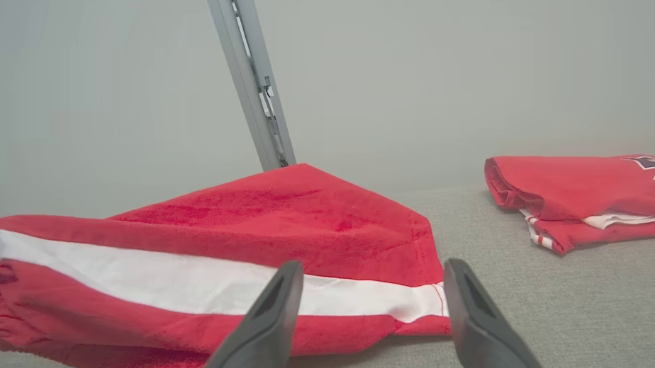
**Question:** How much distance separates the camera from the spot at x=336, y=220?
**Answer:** It's about 27.9 centimeters away.

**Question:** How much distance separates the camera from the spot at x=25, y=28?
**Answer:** It's about 73.3 centimeters away.

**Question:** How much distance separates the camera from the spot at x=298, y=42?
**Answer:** It's about 68.6 centimeters away.

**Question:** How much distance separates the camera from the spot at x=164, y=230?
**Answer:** It's about 21.2 centimeters away.

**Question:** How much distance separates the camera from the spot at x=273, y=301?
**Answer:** It's about 8.8 centimeters away.

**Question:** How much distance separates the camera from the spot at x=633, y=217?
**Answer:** It's about 27.7 centimeters away.

